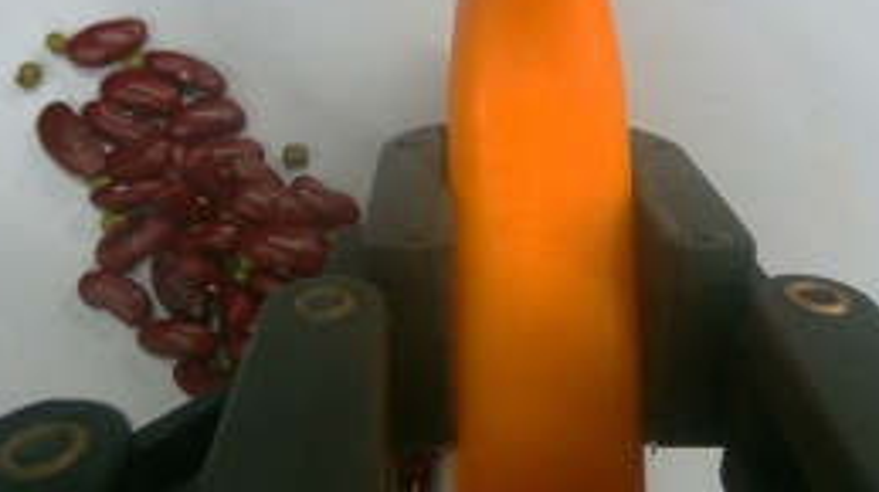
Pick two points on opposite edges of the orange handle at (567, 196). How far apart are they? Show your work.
Actual span ≈ 1.9 cm
Edges: (457, 198), (630, 195)
Span in pixels = √((630 - 457)² + (198 - 195)²) = 173 px
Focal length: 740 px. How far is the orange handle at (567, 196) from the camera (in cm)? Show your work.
Depth = focal length · actual span / span in pixels = 740 · 1.9 / 173 = 8.1 cm
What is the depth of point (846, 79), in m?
0.202
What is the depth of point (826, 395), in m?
0.058
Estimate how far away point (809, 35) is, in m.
0.201
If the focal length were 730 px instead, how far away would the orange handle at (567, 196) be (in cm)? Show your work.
Depth = focal length · actual span / span in pixels = 730 · 1.9 / 173 = 8.0 cm
